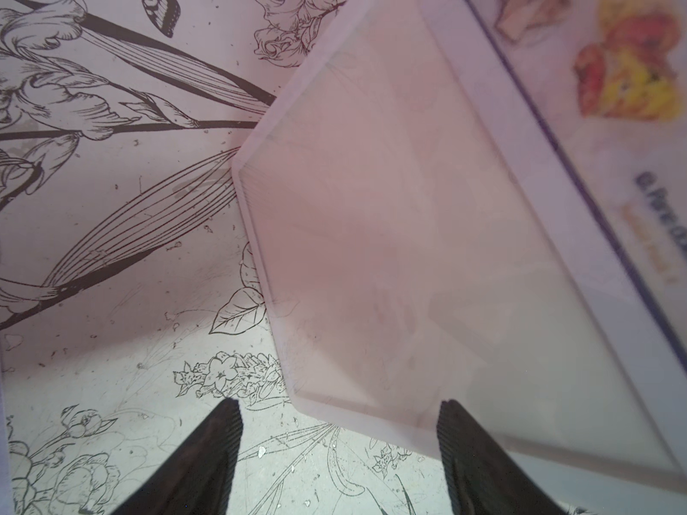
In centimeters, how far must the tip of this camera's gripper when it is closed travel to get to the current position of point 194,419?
13.0

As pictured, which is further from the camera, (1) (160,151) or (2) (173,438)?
(1) (160,151)

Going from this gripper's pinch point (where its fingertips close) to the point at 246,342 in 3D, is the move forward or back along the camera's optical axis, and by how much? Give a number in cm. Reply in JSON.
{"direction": "forward", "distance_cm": 10.0}

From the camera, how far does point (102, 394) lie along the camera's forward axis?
16.3cm

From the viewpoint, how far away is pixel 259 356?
0.651ft

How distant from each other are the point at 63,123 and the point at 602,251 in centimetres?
26.5

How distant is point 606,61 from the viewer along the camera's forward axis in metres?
0.061

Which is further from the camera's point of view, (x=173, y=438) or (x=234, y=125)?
(x=234, y=125)

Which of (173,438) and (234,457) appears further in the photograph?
(173,438)

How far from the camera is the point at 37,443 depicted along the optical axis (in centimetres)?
15.0

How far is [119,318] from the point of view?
0.171 meters

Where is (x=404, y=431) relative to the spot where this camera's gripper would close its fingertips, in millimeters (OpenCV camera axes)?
(26, 20, 27)

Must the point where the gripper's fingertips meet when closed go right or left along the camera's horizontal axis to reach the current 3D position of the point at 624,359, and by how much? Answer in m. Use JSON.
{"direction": "right", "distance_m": 0.065}

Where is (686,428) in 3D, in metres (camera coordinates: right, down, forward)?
(0.072, 0.034, 0.061)

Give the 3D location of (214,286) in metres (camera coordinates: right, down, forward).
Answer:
(-0.086, 0.018, 0.194)

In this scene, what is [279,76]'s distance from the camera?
23.7 centimetres

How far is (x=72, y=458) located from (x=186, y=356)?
0.067 metres

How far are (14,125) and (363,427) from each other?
25.0 centimetres

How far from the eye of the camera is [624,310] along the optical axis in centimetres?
6.6

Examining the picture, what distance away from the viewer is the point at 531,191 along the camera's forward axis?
0.074m

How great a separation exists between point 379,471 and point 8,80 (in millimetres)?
337

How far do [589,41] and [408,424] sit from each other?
0.418 feet

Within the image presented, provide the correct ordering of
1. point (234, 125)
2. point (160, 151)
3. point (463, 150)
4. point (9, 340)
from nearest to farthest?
1. point (463, 150)
2. point (9, 340)
3. point (160, 151)
4. point (234, 125)

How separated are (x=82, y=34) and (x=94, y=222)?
11.9 centimetres

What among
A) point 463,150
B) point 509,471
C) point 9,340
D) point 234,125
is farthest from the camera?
point 234,125

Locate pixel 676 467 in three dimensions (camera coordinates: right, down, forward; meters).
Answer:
(0.073, 0.043, 0.064)

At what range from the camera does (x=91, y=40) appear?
187 millimetres
